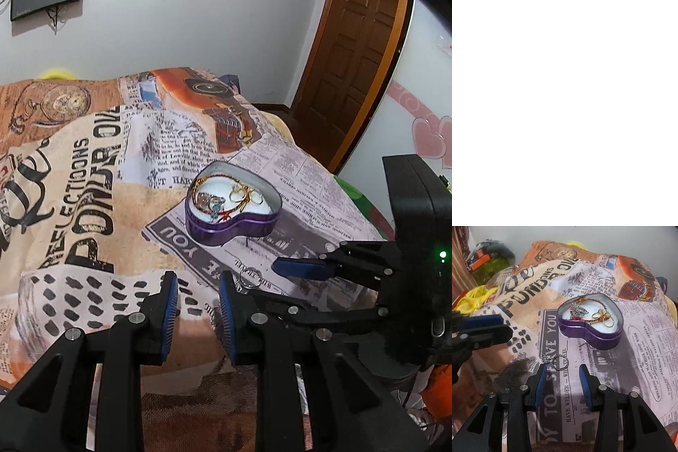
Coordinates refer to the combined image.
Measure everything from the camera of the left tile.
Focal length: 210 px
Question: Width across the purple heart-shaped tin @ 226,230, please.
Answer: Probably around 10 cm.

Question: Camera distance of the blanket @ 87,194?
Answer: The blanket @ 87,194 sits about 19 cm away.

